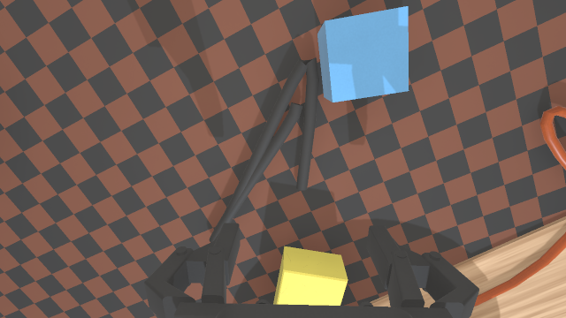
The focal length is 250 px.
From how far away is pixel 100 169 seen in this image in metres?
0.159

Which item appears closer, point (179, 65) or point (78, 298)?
point (179, 65)

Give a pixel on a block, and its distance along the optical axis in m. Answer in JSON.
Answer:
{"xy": [310, 278], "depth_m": 0.149}

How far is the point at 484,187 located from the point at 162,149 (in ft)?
0.639

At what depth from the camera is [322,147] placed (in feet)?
0.490

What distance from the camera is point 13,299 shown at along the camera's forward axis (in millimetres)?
194

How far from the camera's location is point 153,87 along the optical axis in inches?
5.60

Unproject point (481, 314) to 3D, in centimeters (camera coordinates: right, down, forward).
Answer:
(14.0, 11.0, 18.0)

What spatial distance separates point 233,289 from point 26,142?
0.530 feet

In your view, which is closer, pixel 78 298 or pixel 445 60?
pixel 445 60

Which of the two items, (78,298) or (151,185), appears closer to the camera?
(151,185)

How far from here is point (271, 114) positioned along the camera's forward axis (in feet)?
0.456

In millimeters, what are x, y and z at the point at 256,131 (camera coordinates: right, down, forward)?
(-15, -16, 148)

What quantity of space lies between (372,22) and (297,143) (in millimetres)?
71

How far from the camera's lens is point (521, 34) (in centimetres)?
12.8

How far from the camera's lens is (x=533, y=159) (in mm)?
147

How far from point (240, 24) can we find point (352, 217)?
130mm

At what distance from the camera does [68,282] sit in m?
0.187
